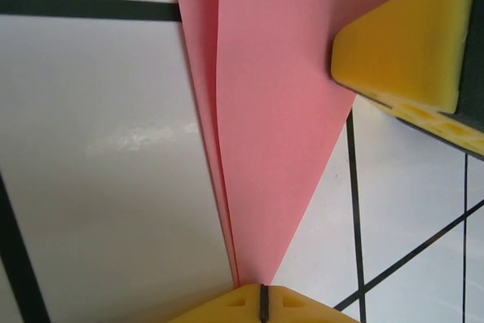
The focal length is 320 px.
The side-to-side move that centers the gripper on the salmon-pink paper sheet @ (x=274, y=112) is 3 mm to the right.
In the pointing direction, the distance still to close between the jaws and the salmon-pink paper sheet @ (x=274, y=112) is 23 mm.
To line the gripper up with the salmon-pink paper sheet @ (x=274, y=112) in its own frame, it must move 50 mm up.
